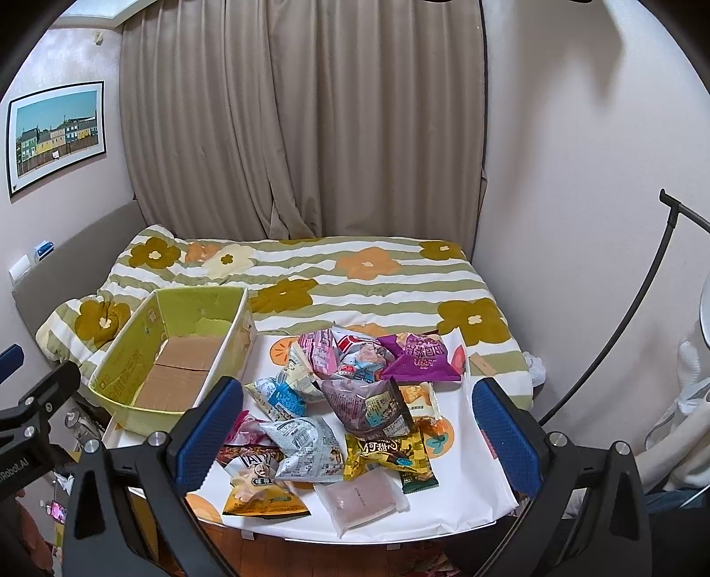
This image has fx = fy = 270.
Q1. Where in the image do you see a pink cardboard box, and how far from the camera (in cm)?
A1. Not visible.

Q2. Give the pixel coordinates of a yellow packet.
A2. 386,452

